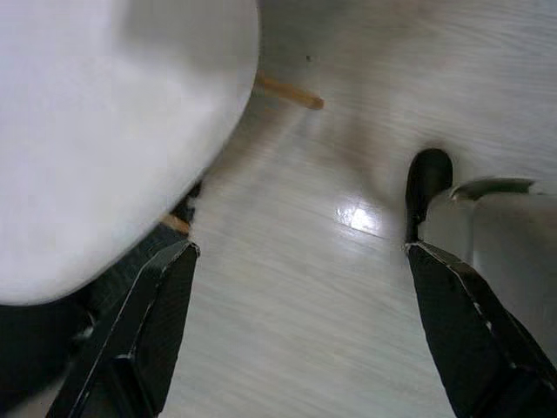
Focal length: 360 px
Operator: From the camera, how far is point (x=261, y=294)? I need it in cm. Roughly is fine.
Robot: The camera is 73 centimeters from point (x=261, y=294).
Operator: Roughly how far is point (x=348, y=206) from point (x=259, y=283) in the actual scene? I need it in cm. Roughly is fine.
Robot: Somewhere around 24 centimeters.
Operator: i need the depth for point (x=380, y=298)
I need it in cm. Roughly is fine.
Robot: Depth: 66 centimeters.
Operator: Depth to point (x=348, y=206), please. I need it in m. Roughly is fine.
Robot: I'd say 0.66 meters.
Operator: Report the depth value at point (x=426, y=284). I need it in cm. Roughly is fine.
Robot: It's roughly 10 centimeters from the lens.
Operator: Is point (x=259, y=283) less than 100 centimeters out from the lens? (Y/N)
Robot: Y
